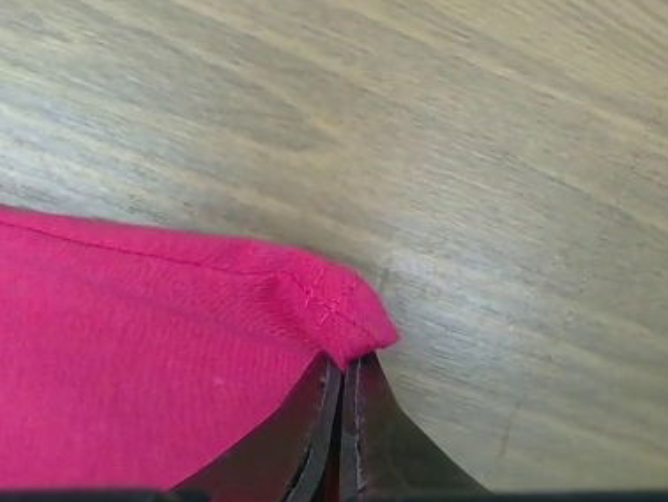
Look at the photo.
[request] Depth reading at the spot at [237, 200]?
(A) 62cm
(B) 33cm
(C) 17cm
(D) 118cm
[reply] C
[request] Give me the direct distance from the spot at [237, 200] to the spot at [297, 99]. [centimeters] Round it.
[reply] 3cm
[request] Could you estimate how far the spot at [297, 99] is from the camera?
(A) 17cm
(B) 10cm
[reply] A
[request] Estimate the distance between the camera and the spot at [532, 82].
(A) 9cm
(B) 17cm
(C) 5cm
(D) 32cm
[reply] B
[request] Length of the straight line joining the spot at [550, 66] and the spot at [508, 382]?
(A) 2cm
(B) 8cm
(C) 4cm
[reply] B
[request] What distance separates the spot at [304, 20] from the camera?
(A) 2cm
(B) 4cm
(C) 17cm
(D) 8cm
[reply] C
[request] What's the distance from my viewpoint to the spot at [508, 382]?
(A) 28cm
(B) 17cm
(C) 46cm
(D) 11cm
[reply] B
[request] Give me the range from the camera to the spot at [379, 135].
(A) 11cm
(B) 17cm
(C) 27cm
[reply] B
